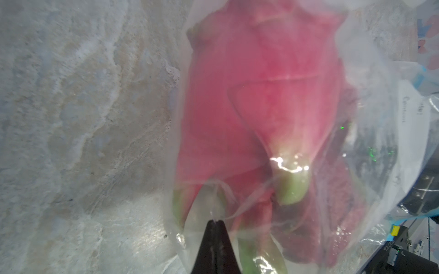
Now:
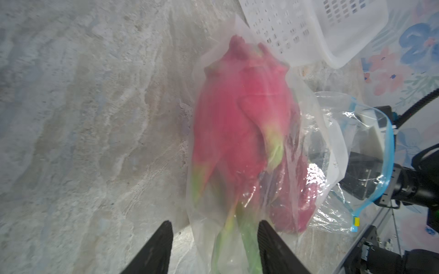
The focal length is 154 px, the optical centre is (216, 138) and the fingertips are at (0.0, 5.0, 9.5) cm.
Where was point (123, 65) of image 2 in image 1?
[78, 5]
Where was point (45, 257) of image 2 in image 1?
out of view
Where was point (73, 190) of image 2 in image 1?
[12, 181]
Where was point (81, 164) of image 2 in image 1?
[21, 147]
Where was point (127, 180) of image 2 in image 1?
[91, 170]
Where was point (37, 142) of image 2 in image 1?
out of view
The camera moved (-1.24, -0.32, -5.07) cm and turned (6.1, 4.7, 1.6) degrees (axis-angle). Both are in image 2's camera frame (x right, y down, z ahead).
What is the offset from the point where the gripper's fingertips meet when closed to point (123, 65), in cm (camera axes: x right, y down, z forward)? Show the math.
Same point in image 1: (78, 5)
Lens distortion: small
Corrected for the turn = (78, 5) rotated by (-6.1, -4.7, -1.6) degrees = (63, 26)
Shift in x = 63 − 123 = -60 px
Pixels from centre = 63 − 216 = -153 px
Depth = (focal length × move right − pixels from centre × move ahead) ÷ shift = (154 × (-1.24) − (-153) × (-5.07)) ÷ (-60) = (-190.96 − 775.71) ÷ (-60) = -966.67 ÷ (-60) = 16.1 cm
Right of the camera ≈ -9.8 cm
Down from the camera ≈ -7.2 cm
From the fingertips = (right, down, depth) − fingertips = (-9.8, -7.2, 16.1) − (0.0, 5.0, 9.5) = (-9.8, -12.2, 6.6) cm
Between the fingers? no
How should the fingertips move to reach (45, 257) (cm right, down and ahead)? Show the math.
Same point in image 1: out of view, so can't triangulate
Estimated depth ≈ 12.3 cm
Right of the camera ≈ -13.7 cm
Down from the camera ≈ 8.9 cm
From the fingertips = (right, down, depth) − fingertips = (-13.7, 8.9, 12.3) − (0.0, 5.0, 9.5) = (-13.7, 3.9, 2.8) cm
Between the fingers? no
